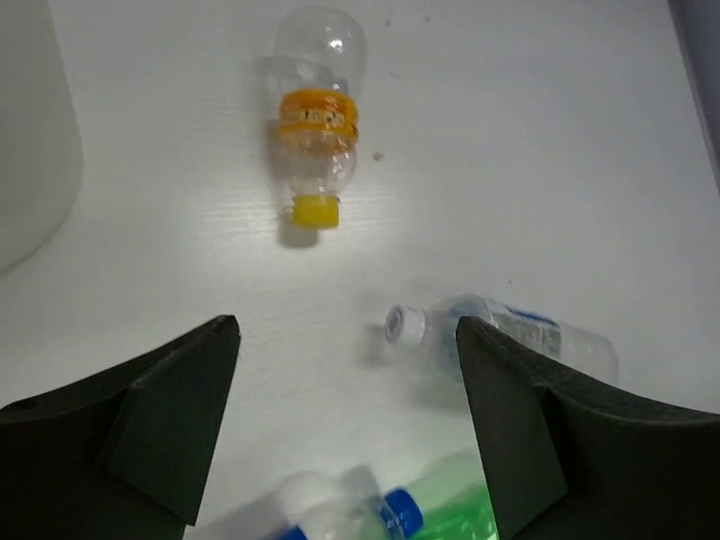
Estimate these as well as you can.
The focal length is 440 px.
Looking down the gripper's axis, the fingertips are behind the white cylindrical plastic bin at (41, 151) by 8.0 centimetres.
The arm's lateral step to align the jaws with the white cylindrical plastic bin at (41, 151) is 13.4 centimetres left.
